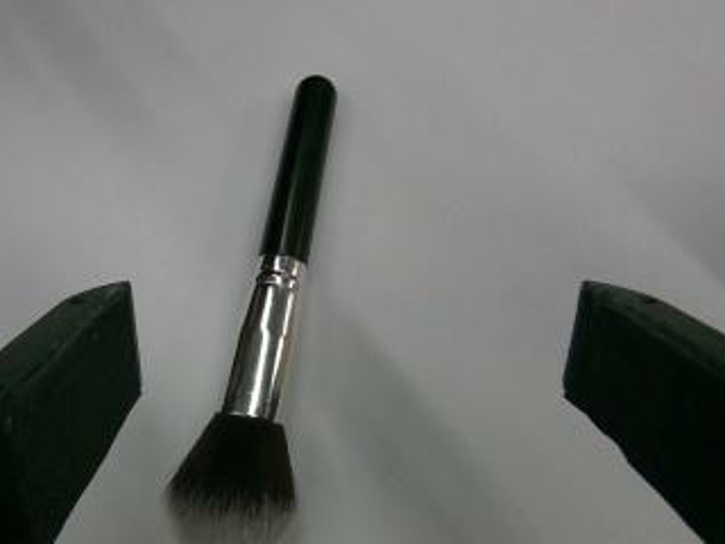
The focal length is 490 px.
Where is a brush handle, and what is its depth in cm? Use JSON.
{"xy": [288, 232], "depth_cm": 16.0}
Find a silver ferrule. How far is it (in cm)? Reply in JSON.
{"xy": [266, 345], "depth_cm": 14.5}
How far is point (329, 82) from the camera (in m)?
0.187
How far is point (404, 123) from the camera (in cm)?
19.6
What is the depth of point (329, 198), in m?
0.182
